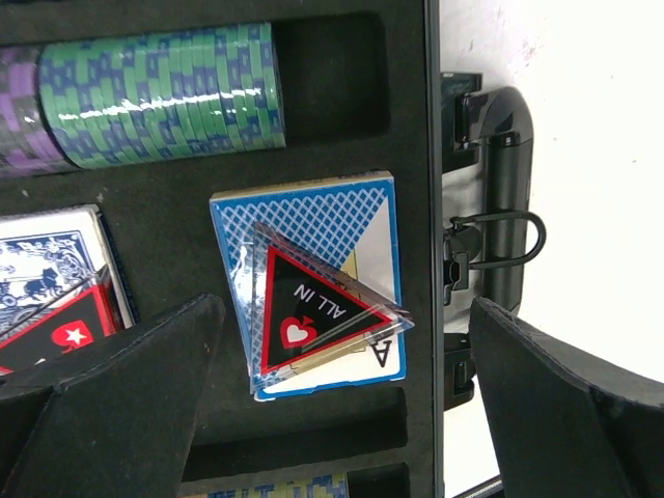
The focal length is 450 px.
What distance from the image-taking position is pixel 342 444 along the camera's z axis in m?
0.231

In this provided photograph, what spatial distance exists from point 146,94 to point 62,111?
0.99 inches

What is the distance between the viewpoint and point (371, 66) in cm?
16.8

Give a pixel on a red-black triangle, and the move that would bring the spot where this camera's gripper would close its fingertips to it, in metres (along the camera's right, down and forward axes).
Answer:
[57, 331], offset (-0.105, 0.012, 0.021)

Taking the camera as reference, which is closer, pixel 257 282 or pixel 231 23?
pixel 231 23

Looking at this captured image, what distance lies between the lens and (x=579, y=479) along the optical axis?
0.071 metres

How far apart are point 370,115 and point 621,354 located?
232mm

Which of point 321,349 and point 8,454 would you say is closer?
point 8,454

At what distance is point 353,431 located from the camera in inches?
9.25

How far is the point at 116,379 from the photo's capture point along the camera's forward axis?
0.089m

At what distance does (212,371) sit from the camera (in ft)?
0.644

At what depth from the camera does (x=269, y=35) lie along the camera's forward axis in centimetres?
13.7

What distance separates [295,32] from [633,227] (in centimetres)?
20.9

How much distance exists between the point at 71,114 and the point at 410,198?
114 mm

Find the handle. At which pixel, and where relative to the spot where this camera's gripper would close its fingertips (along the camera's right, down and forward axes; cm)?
(502,197), offset (7.6, -4.3, 5.6)

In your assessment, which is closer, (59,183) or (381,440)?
(59,183)

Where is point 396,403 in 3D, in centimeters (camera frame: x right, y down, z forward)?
(3.4, 8.0, 23.0)

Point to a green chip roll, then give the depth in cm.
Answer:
(165, 94), 13.7 cm

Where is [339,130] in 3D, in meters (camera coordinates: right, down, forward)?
(0.003, -0.047, 0.179)

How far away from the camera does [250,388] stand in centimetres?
18.7
